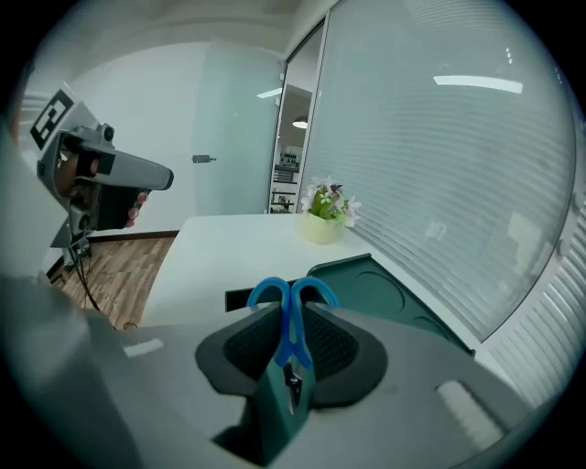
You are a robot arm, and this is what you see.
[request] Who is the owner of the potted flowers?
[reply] The photo cannot tell that.
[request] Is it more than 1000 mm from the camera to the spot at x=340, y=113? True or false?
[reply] false
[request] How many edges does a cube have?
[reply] Twelve edges
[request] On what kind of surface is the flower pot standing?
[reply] The flower pot is standing on a white tabletop.
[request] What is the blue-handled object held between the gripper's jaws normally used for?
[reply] Cutting things such as paper
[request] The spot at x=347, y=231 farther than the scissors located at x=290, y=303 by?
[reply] 439 mm
